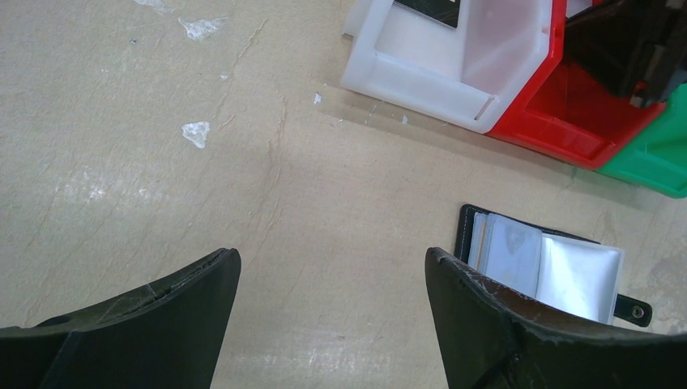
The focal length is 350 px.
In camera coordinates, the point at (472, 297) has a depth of 9.5 cm.
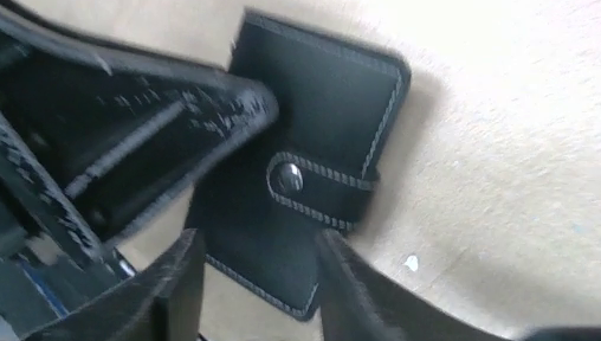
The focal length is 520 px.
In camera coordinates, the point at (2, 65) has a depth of 13.5 cm.
